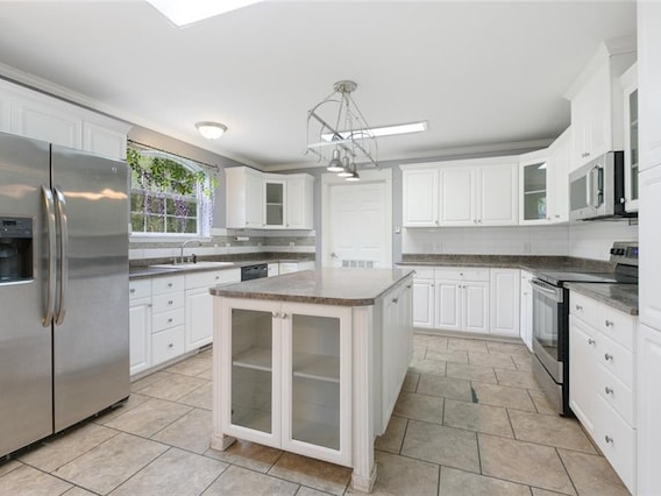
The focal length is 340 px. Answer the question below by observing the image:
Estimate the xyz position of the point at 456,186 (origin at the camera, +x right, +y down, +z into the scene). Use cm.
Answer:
(161, -78, 440)

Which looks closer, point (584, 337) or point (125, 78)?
point (584, 337)

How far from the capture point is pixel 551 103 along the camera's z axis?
321cm

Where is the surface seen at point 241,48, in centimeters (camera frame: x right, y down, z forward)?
(-59, -132, 226)

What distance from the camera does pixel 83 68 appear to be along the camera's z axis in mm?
2486

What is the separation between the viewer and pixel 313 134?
164 inches

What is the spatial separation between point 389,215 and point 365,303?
3.66m

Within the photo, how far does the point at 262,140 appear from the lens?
435cm

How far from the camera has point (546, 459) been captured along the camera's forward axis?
6.17 feet

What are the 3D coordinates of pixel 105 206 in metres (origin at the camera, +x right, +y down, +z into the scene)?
(-1.50, -0.28, 2.26)

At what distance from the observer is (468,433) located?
2.13 metres

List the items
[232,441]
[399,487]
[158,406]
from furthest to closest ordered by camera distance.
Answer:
[158,406] → [232,441] → [399,487]

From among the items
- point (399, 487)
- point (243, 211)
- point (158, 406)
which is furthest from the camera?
point (243, 211)

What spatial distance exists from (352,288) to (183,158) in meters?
3.25

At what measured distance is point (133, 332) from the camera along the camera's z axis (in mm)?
2782

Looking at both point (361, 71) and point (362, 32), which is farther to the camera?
point (361, 71)

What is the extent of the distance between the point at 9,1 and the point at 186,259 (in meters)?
2.75

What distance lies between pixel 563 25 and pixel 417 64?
874 millimetres

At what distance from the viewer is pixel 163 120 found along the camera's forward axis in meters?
3.59

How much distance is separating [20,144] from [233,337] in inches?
61.2

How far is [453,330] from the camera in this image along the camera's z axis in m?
4.21

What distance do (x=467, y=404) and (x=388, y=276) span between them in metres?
1.10

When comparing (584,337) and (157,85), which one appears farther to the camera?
(157,85)
